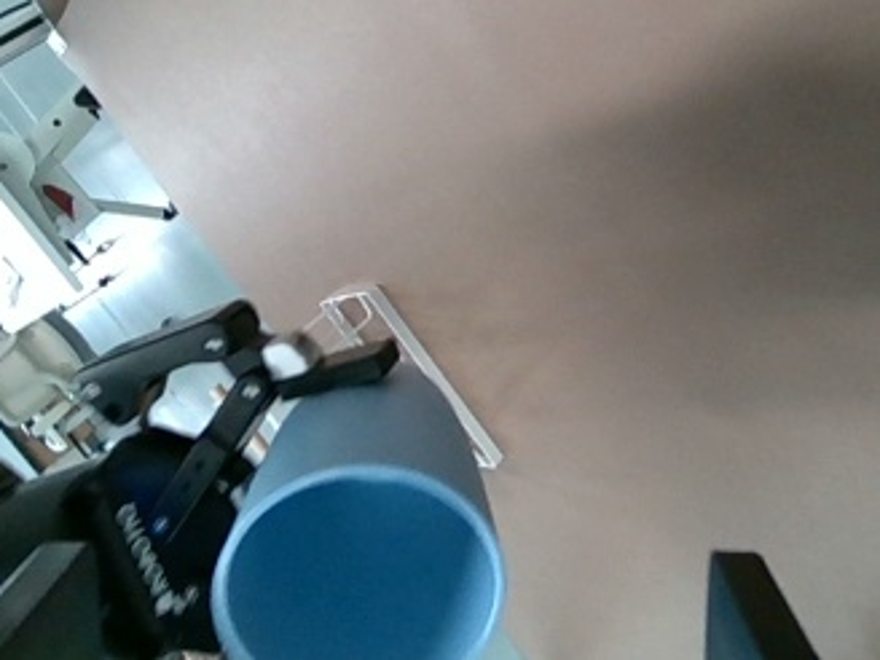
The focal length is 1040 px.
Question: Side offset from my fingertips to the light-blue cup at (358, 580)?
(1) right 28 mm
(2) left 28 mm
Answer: 2

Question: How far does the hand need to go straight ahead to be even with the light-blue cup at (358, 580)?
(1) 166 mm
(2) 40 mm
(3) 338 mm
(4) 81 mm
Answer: 1

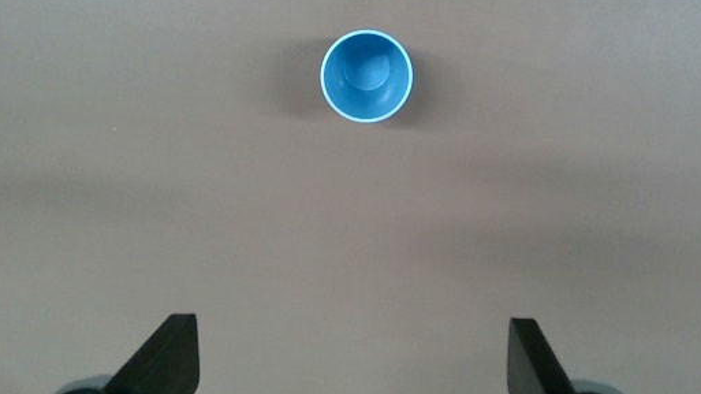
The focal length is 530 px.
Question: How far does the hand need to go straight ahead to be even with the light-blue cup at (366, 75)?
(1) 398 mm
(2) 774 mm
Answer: 1

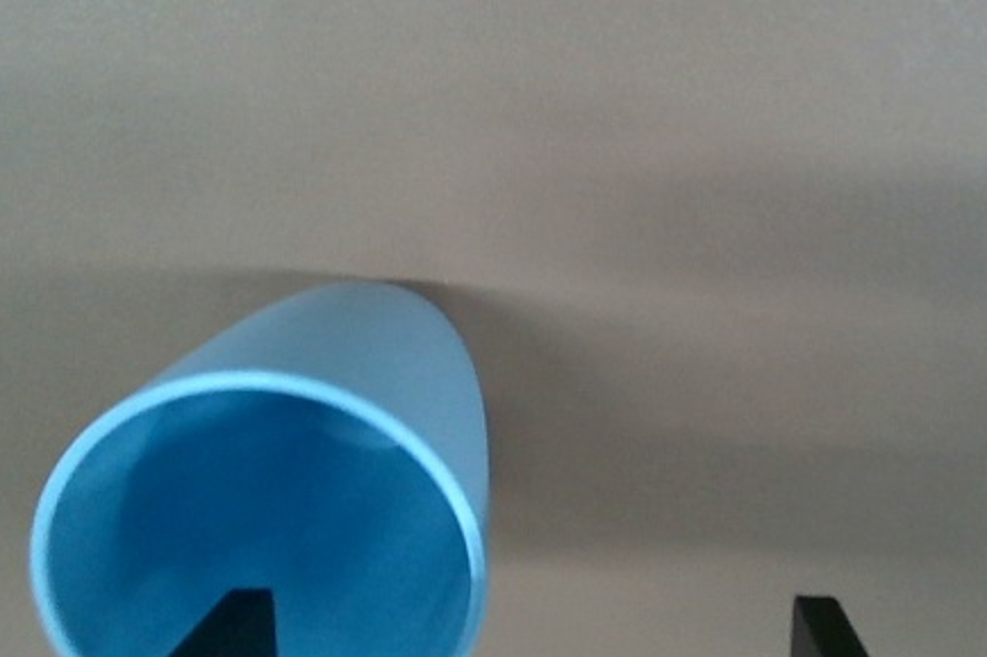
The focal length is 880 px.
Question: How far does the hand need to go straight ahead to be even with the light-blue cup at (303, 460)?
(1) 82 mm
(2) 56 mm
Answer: 1

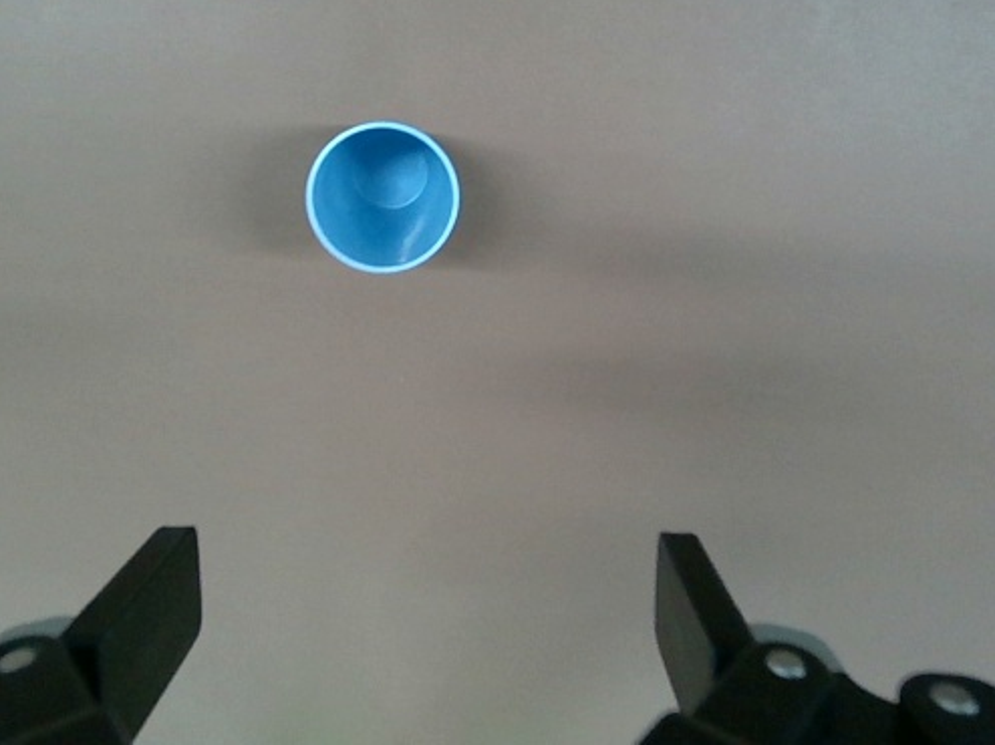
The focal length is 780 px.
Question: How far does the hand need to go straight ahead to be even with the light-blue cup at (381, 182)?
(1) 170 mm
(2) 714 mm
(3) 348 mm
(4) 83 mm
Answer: 3

